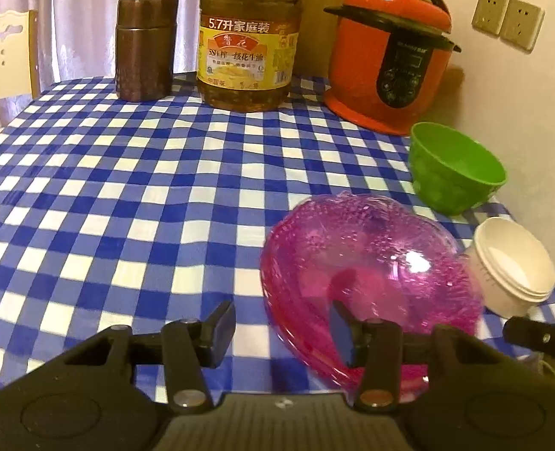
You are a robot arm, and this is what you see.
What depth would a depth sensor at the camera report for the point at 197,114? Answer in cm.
48.9 cm.

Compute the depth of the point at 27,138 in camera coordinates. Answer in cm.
38.4 cm.

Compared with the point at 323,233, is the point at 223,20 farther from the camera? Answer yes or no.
Yes.

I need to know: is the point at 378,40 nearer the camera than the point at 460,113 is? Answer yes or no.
Yes.

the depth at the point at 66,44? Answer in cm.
111.3 cm.

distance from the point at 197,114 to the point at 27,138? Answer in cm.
29.5 cm.

